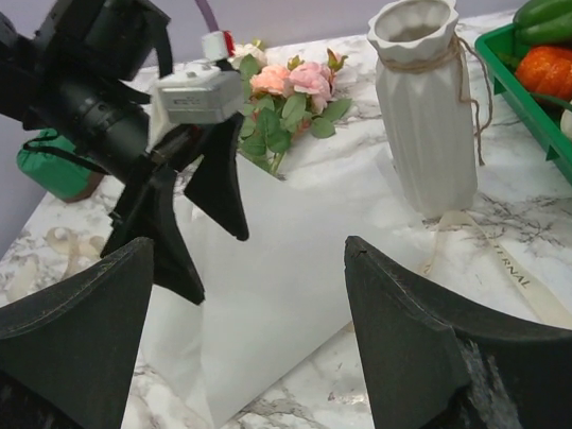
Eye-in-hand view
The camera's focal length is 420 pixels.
Rejecting the object shown higher in the frame, which of the vase at pixel [422, 74] or the cream ribbon at pixel [544, 305] would be chosen?
=> The cream ribbon.
Which way would a fan aimed from the vase at pixel [422, 74] at the cream ribbon at pixel [544, 305] push the air, left or right as seen by the camera?
=> Right.
If the frame were rotated by two half-turns, where would the cream ribbon at pixel [544, 305] sit relative to the vase at pixel [422, 74], left or right?
=> Right.
